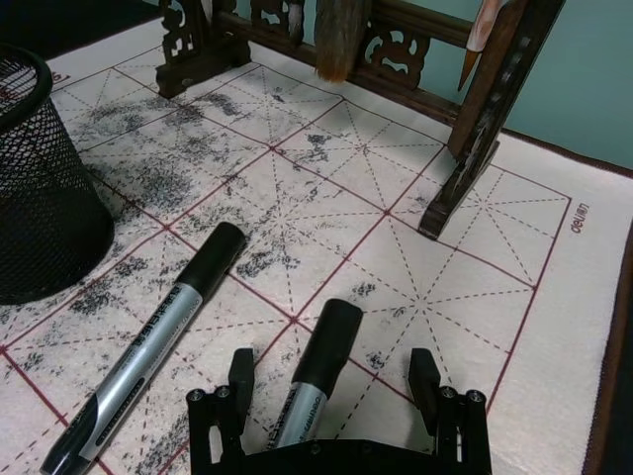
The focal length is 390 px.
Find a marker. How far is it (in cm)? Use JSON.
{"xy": [91, 429], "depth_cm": 15.4}
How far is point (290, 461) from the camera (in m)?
0.102
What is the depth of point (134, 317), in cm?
20.1
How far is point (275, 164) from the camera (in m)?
0.286
